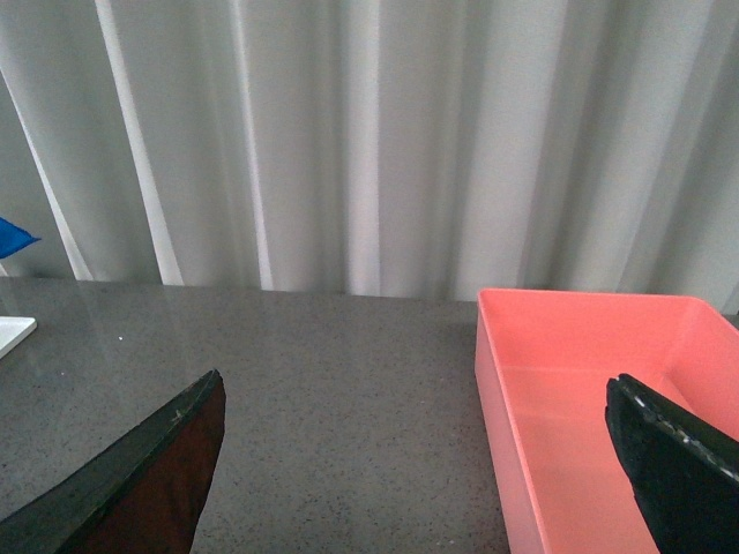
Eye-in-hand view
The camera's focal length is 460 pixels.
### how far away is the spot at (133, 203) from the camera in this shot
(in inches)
28 in

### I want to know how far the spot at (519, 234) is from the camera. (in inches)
25 in

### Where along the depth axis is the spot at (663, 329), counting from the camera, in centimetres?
51 cm

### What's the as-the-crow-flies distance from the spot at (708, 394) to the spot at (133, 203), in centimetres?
78 cm

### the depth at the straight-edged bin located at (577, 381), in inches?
21 in

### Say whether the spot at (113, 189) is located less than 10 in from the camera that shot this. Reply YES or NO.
NO

